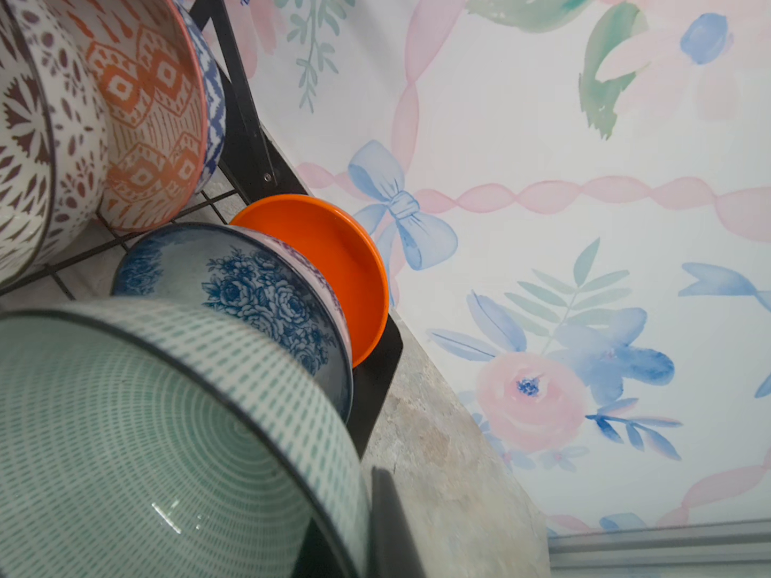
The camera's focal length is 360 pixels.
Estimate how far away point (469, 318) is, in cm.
41.7
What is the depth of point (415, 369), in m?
0.41
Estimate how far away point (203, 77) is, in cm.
15.3
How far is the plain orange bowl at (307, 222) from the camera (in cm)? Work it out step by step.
Physical size ≈ 9.7 cm
Edges: (272, 196), (384, 327)
Size in pixels = √((384 - 272)² + (327 - 196)²) = 172 px
Distance from the camera = focal length × physical size / size in pixels = 360 × 9.7 / 172 = 20.3 cm
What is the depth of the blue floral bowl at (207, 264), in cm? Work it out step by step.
Physical size ≈ 9.5 cm
Edges: (140, 239), (350, 353)
Size in pixels = √((350 - 140)² + (353 - 239)²) = 239 px
Distance from the camera = focal length × physical size / size in pixels = 360 × 9.5 / 239 = 14.3 cm
